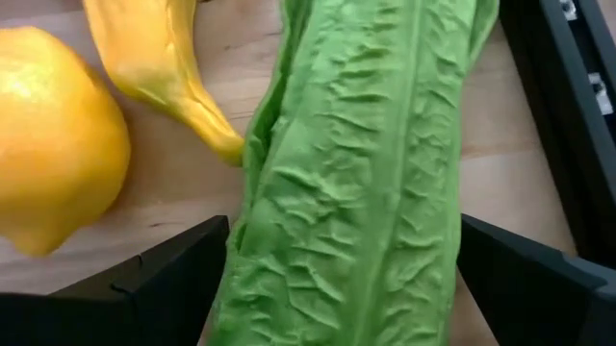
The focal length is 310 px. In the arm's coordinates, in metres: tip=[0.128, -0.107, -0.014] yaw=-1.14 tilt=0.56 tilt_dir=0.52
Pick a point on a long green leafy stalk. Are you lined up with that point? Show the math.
Long green leafy stalk: pixel (366, 173)
Going straight down, the gripper lands at: (344, 226)
Offset right in the picture ≈ 0.004 m
Offset up in the picture ≈ 0.011 m
Picture right, in the arm's axes = (cos(yaw), sin(yaw)) = (cos(-1.14), sin(-1.14)) = (0.418, -0.909)
Picture up, in the arm's axes = (-sin(yaw), cos(yaw)) = (0.909, 0.418)
Move = offset right * picture right + offset up * picture up = 0.004 * (0.418, -0.909) + 0.011 * (0.909, 0.418) = (0.012, 0.001) m
Goal = tip + move = (0.128, -0.107) + (0.012, 0.001) = (0.140, -0.106) m
Distance to move = sqrt(0.012^2 + 0.001^2) = 0.012 m
Lined up (within 0.02 m)? 0.012 < 0.02, so yes
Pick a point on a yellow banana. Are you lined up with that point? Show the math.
Yellow banana: pixel (165, 67)
Going straight down, the gripper lands at: (344, 226)
Offset right in the picture ≈ -0.058 m
Offset up in the picture ≈ 0.050 m
Picture right, in the arm's axes = (cos(yaw), sin(yaw)) = (cos(-1.14), sin(-1.14)) = (0.418, -0.909)
Picture up, in the arm's axes = (-sin(yaw), cos(yaw)) = (0.909, 0.418)
Move = offset right * picture right + offset up * picture up = -0.058 * (0.418, -0.909) + 0.050 * (0.909, 0.418) = (0.021, 0.074) m
Goal = tip + move = (0.128, -0.107) + (0.021, 0.074) = (0.149, -0.033) m
Distance to move = sqrt(0.021^2 + 0.074^2) = 0.077 m
Lined up (within 0.02 m)? 0.077 >= 0.02, so no
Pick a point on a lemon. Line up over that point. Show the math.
Lemon: pixel (48, 144)
Going straight down, the gripper lands at: (344, 226)
Offset right in the picture ≈ -0.078 m
Offset up in the picture ≈ 0.019 m
Picture right, in the arm's axes = (cos(yaw), sin(yaw)) = (cos(-1.14), sin(-1.14)) = (0.418, -0.909)
Picture up, in the arm's axes = (-sin(yaw), cos(yaw)) = (0.909, 0.418)
Move = offset right * picture right + offset up * picture up = -0.078 * (0.418, -0.909) + 0.019 * (0.909, 0.418) = (-0.015, 0.079) m
Goal = tip + move = (0.128, -0.107) + (-0.015, 0.079) = (0.113, -0.028) m
Distance to move = sqrt((-0.015)^2 + 0.079^2) = 0.080 m
Already lined up (within 0.02 m)? 0.080 >= 0.02, so no
